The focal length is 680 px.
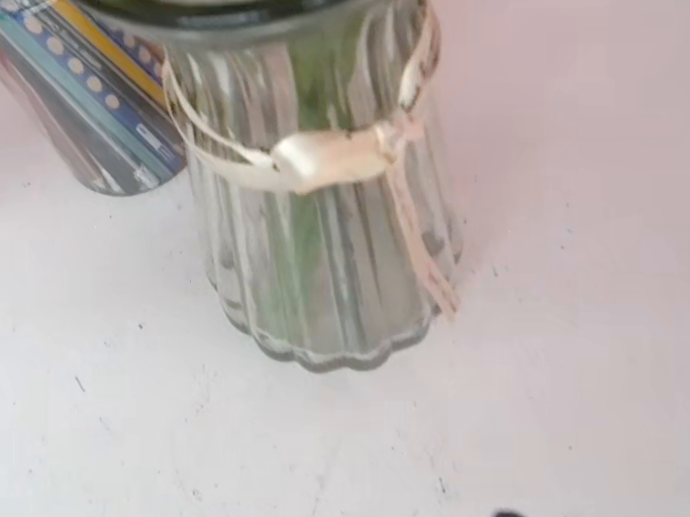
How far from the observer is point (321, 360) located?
28.9cm

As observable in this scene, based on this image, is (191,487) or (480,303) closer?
(191,487)

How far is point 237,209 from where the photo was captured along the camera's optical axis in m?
0.209

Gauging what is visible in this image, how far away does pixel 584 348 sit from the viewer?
305 mm

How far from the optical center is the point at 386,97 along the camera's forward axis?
0.165 metres

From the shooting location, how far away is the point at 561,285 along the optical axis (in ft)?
1.032

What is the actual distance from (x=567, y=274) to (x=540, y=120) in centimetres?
7.0

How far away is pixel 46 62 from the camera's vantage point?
0.813ft

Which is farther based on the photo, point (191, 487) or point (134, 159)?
point (134, 159)

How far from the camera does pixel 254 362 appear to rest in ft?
1.010

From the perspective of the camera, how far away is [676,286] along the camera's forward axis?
313mm

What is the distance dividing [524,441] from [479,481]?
0.073 feet

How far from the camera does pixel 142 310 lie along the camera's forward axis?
0.318m

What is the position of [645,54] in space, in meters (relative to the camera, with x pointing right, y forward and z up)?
(0.131, 0.353, 0.091)

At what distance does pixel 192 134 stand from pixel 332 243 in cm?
5.9

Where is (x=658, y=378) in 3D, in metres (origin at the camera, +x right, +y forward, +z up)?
(0.108, 0.300, -0.038)

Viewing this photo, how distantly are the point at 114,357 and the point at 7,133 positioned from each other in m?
0.152

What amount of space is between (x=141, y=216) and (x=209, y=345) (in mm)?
75

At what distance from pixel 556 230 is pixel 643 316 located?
0.140ft

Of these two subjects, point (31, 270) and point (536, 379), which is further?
point (31, 270)

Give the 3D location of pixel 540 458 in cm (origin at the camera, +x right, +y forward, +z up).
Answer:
(6.6, 29.1, -6.6)
